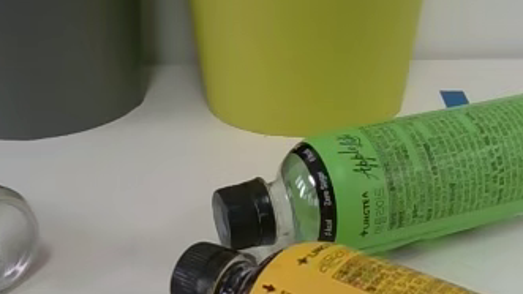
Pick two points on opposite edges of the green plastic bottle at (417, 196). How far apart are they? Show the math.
Physical size ≈ 6.0 cm
Endpoints: (402, 119), (426, 240)
Size in pixels = sqrt((426 - 402)^2 + (240 - 119)^2) = 123 px
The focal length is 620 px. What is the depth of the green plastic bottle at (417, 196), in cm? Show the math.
Distance from the camera = focal length * physical size / size in pixels = 620 * 6.0 / 123 = 30.2 cm
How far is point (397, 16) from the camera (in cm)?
41.1
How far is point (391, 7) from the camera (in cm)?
40.3
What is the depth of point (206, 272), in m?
0.24
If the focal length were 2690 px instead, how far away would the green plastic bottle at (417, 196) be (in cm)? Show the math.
Distance from the camera = focal length * physical size / size in pixels = 2690 * 6.0 / 123 = 131.2 cm
